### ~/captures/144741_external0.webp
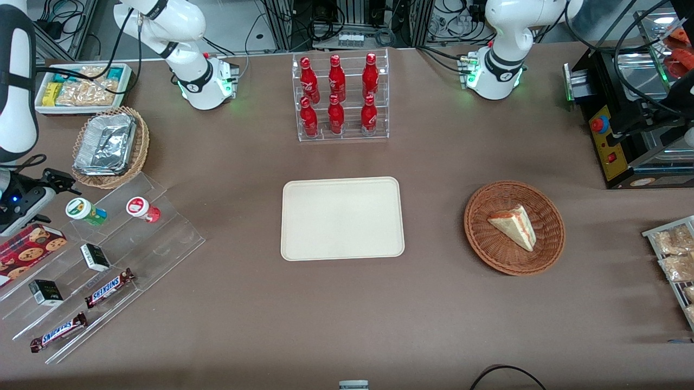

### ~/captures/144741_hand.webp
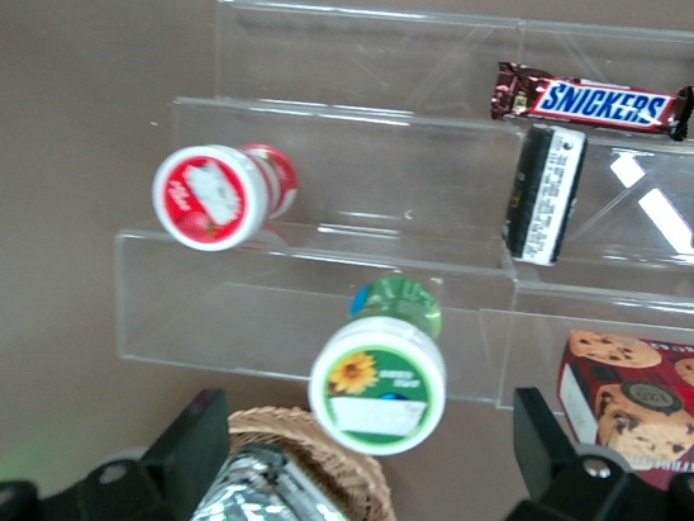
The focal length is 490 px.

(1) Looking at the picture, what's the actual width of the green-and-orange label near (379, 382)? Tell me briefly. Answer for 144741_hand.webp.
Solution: Around 0.043 metres, I'd say.
